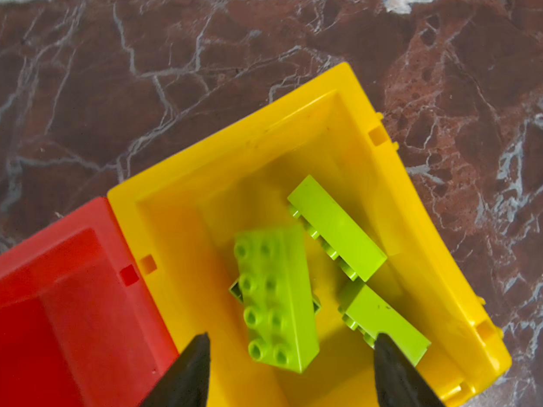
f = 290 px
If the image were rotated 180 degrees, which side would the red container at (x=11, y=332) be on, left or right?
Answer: Right
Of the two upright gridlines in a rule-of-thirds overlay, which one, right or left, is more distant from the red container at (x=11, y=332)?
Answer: Right
